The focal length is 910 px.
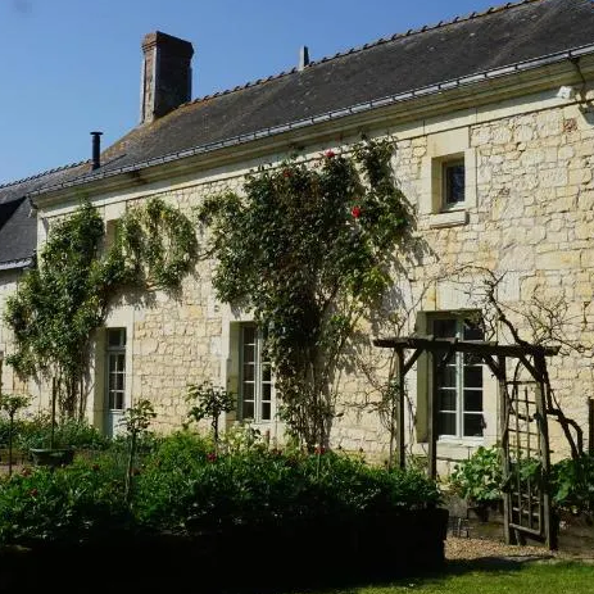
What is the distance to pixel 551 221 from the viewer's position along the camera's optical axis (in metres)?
8.55

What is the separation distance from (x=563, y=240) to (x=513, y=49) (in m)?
2.42

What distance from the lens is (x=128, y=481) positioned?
600cm

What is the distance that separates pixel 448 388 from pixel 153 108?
9.09 m

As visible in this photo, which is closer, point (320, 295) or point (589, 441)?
point (589, 441)

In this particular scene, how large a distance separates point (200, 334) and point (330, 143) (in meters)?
3.14

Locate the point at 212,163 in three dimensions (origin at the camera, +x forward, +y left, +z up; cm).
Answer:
(1191, 111, 175)

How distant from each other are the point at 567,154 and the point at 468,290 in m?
1.61

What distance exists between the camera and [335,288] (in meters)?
10.2

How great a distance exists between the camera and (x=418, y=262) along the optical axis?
9528mm

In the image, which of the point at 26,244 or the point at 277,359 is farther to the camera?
the point at 26,244

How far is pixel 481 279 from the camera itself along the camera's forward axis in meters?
9.00

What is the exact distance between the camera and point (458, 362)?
30.5ft

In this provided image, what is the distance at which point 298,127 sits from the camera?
34.9 ft

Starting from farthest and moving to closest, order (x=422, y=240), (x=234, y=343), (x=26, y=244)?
1. (x=26, y=244)
2. (x=234, y=343)
3. (x=422, y=240)

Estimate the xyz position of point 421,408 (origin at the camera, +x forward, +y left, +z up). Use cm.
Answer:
(948, -130, -116)

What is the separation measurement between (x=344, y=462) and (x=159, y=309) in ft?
21.2

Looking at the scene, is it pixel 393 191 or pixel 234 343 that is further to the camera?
pixel 234 343

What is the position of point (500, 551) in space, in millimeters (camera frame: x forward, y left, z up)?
(7216, -1617, -2014)

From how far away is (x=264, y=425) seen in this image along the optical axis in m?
11.1

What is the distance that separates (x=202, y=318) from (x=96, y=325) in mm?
2391

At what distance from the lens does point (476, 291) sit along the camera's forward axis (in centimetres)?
902

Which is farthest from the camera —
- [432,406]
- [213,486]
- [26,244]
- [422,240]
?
[26,244]
